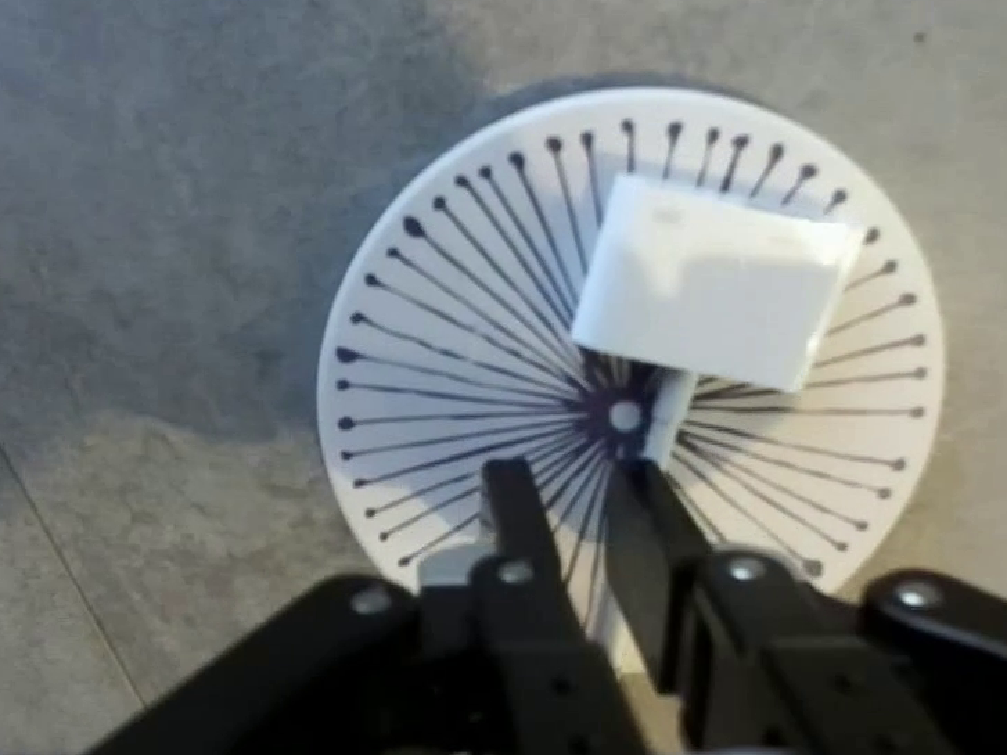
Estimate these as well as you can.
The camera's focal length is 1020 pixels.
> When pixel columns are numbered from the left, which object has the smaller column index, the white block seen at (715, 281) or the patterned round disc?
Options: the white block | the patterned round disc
the patterned round disc
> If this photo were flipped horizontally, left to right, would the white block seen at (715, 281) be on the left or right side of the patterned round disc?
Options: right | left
left
